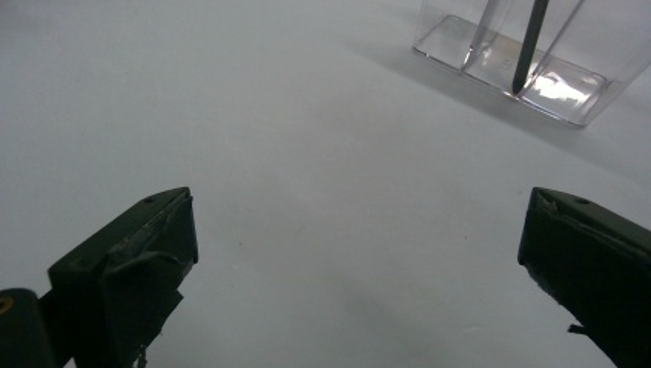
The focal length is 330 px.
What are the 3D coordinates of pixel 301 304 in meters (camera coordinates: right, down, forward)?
(-0.011, 0.059, 0.162)

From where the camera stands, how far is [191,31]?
27.2cm

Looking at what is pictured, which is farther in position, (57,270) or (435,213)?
(435,213)

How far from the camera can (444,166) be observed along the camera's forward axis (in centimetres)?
19.9

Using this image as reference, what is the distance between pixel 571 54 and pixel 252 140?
0.632 ft

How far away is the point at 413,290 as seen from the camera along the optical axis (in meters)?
0.164

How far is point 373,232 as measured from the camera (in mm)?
179

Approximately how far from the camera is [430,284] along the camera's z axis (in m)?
0.165

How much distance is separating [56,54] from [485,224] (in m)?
0.337

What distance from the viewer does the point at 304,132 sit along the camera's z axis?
0.702 feet

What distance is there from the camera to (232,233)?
0.594ft

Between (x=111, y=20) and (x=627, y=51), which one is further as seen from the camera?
(x=111, y=20)

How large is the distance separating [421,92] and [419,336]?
0.154 metres

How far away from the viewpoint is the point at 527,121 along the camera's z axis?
0.214 metres

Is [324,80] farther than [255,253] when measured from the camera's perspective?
Yes

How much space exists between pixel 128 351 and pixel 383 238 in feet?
0.439

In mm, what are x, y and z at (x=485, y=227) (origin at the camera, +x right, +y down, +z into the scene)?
(87, 24, 179)

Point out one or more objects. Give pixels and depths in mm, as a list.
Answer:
- container [515,59]: 216 mm
